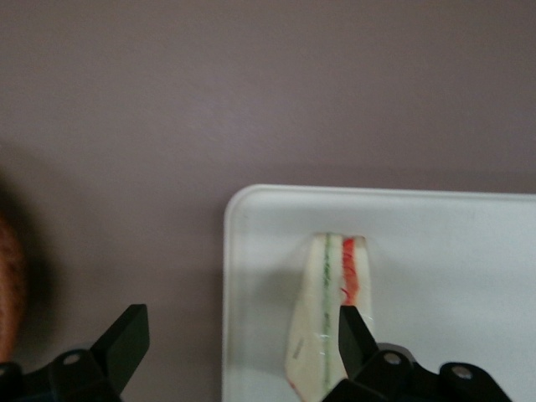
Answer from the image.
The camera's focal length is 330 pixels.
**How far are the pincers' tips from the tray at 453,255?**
0.236 meters.

